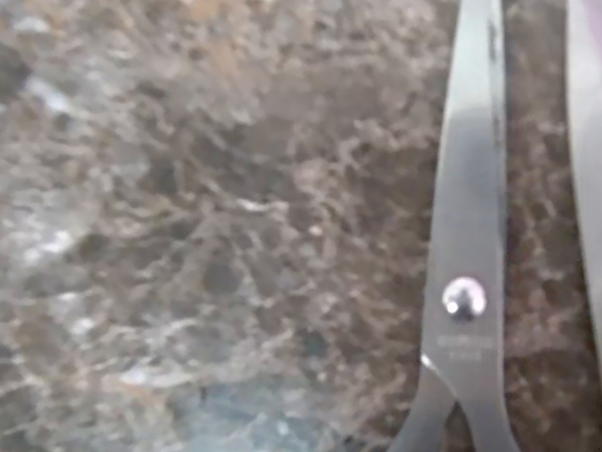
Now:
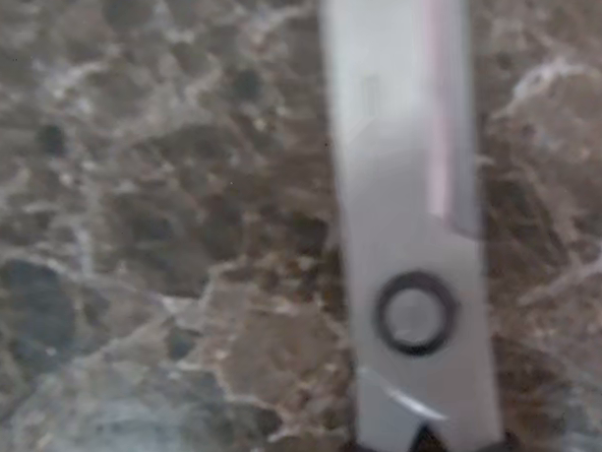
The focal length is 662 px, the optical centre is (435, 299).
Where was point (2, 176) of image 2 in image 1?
[383, 377]
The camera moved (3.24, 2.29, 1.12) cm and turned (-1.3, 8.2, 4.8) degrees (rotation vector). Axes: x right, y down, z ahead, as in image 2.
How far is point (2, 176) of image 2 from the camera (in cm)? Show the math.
In image 1: (383, 377)
Lens distortion: small, but non-square pixels can throw off triangulation
Estimated depth ≈ 7.9 cm
